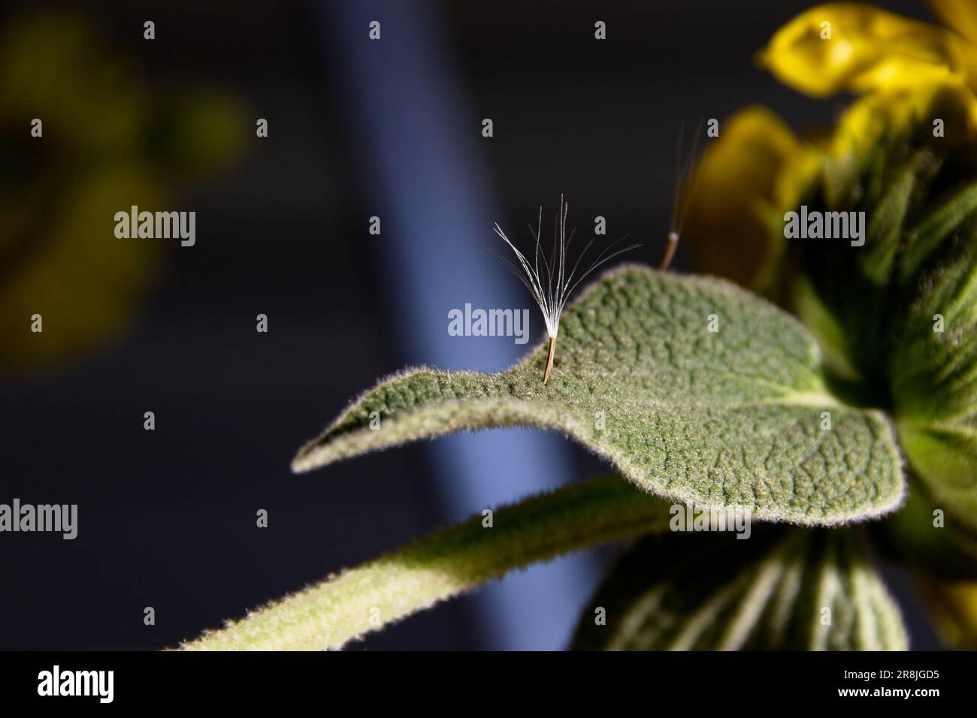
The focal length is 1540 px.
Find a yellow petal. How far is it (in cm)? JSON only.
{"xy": [746, 197], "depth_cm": 14.4}
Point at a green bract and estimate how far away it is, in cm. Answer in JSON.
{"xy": [743, 597], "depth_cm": 13.4}
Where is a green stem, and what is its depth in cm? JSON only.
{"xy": [443, 567], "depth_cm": 10.7}
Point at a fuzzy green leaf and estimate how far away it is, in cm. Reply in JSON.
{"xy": [663, 403], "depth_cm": 10.9}
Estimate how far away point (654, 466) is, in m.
0.099
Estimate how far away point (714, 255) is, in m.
0.146
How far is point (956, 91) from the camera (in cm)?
12.0
